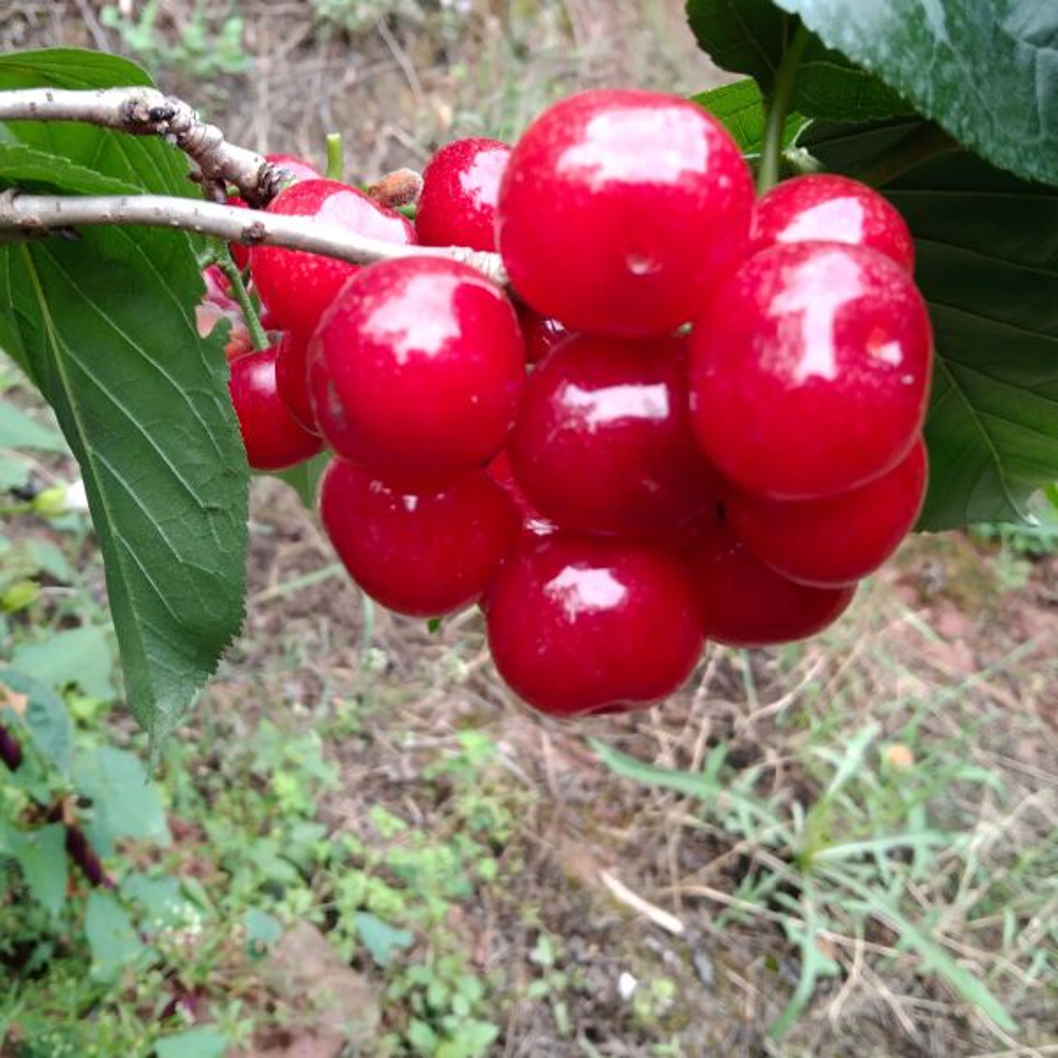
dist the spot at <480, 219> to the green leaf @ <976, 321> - 62 millimetres
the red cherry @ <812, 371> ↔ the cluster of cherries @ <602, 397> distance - 22 millimetres
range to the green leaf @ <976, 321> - 222 millimetres
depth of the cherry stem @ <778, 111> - 200 millimetres
